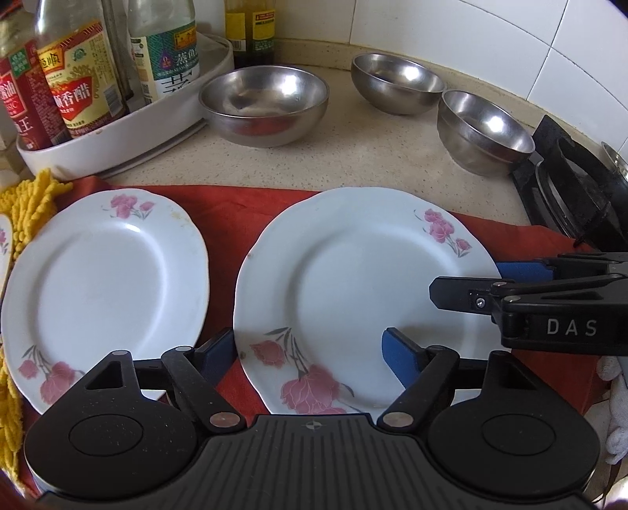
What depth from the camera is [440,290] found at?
0.155m

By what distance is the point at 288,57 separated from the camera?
0.368 metres

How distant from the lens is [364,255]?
18.8 cm

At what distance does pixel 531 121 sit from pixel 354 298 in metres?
0.507

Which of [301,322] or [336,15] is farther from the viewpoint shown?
[336,15]

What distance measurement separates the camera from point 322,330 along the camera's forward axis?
0.528 ft

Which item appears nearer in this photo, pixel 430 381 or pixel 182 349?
pixel 430 381

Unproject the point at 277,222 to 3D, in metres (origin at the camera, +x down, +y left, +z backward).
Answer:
(-0.026, 0.022, -0.187)

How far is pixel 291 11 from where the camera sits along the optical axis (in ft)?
1.024

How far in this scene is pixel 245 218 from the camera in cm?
20.6

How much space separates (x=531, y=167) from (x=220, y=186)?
1.241 ft

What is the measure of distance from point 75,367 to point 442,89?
42.8 centimetres

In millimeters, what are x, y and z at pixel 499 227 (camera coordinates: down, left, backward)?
(-32, -169, -224)

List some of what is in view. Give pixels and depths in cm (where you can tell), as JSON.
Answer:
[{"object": "black gas stove", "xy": [577, 188]}, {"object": "yellow mat", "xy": [28, 200]}, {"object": "red cloth", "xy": [243, 204], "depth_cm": 21.4}, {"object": "white tray", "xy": [118, 133], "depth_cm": 19.2}]

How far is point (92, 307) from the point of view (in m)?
0.151

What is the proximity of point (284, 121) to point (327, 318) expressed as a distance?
147 millimetres

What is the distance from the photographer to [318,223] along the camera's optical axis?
191mm
